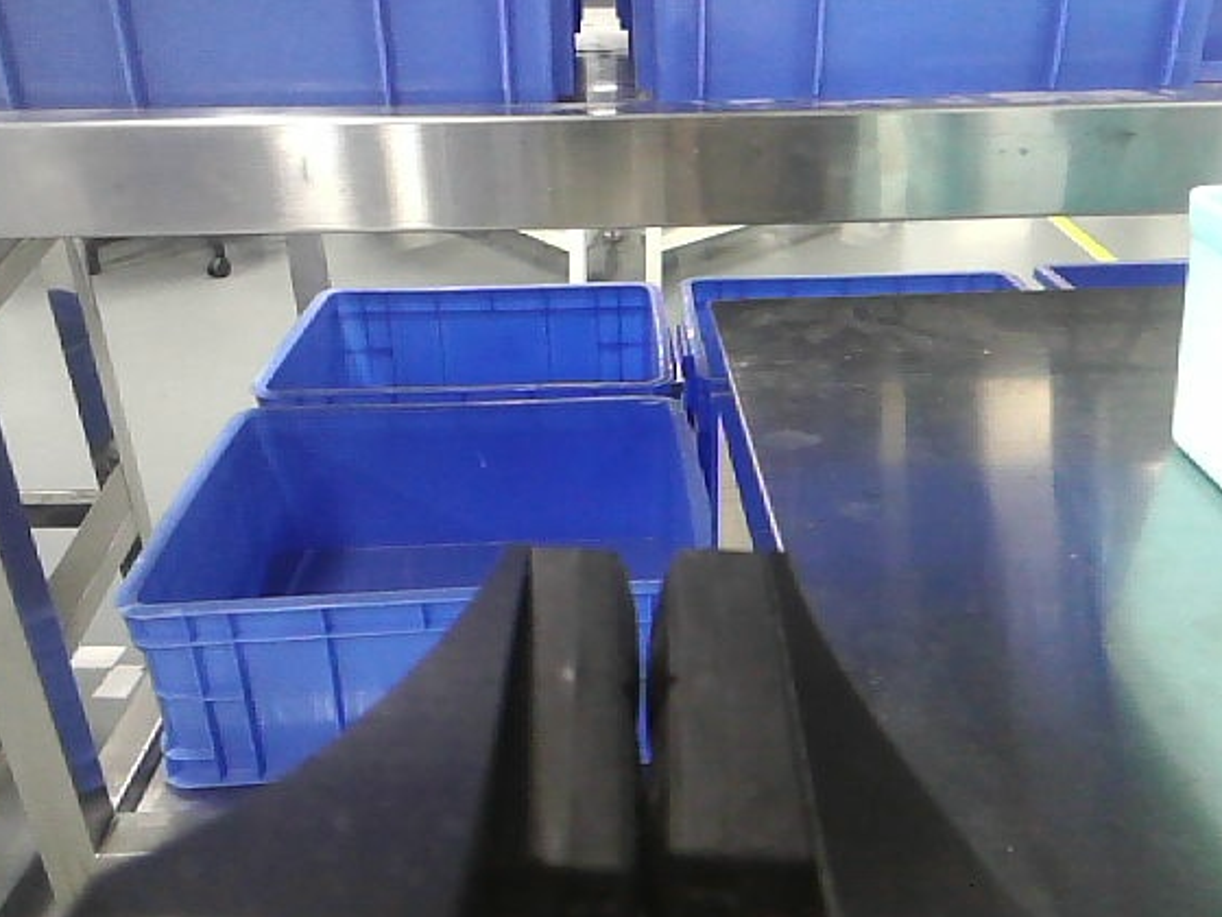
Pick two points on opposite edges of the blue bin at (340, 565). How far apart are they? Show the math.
Physical size ≈ 51.9 cm
Edges: (136, 642), (688, 435)
Apparent size = √((688 − 136)² + (642 − 435)²) = 590 px
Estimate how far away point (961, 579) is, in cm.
36.2
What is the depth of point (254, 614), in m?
0.773
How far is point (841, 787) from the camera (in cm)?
7.9
